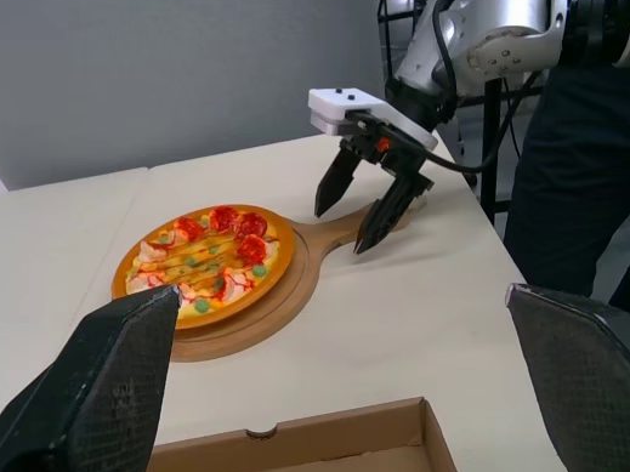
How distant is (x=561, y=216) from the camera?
70.1cm

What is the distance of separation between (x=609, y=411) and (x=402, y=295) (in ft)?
1.020

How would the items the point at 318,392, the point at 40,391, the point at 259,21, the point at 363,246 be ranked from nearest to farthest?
the point at 40,391 < the point at 318,392 < the point at 363,246 < the point at 259,21

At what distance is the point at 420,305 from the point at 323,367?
0.090 m

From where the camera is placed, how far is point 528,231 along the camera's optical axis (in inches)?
29.44

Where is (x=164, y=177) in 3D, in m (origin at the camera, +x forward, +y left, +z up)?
(0.643, 0.202, 0.078)

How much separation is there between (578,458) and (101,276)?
474 mm

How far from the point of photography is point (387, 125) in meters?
0.378

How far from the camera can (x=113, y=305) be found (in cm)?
8.1

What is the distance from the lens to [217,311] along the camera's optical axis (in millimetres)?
369

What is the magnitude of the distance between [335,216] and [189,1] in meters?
0.357

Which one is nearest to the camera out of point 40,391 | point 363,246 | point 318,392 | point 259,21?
point 40,391

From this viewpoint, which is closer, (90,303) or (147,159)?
(90,303)

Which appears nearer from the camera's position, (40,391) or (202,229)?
(40,391)

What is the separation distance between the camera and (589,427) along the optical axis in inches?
2.93

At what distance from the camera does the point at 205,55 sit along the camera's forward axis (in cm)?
65.3

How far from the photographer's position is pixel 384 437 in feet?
0.870

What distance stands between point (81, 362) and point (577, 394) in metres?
0.076

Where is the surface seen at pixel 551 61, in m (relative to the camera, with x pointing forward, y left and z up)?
(0.343, -0.165, 0.122)

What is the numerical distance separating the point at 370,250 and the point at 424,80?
0.148m

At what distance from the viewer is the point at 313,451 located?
0.874 feet

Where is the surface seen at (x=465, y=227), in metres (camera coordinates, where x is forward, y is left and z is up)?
(0.435, -0.135, 0.007)

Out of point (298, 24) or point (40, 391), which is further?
point (298, 24)
